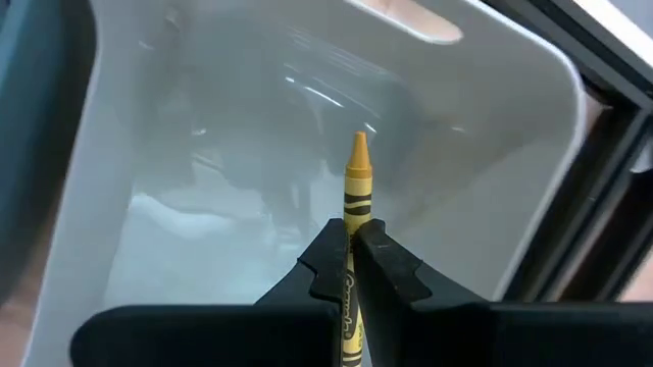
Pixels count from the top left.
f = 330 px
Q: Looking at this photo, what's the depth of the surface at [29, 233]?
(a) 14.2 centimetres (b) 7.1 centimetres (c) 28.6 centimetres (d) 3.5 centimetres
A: a
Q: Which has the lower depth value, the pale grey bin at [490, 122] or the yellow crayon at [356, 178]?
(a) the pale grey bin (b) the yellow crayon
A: b
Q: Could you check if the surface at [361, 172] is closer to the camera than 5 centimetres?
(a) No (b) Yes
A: a
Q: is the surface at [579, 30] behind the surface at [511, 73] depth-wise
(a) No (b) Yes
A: b
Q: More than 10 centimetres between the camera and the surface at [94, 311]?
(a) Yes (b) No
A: a
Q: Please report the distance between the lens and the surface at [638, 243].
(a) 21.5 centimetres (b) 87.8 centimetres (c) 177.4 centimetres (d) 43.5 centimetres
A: a
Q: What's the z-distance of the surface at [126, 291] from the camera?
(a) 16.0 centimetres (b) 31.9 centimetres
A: a
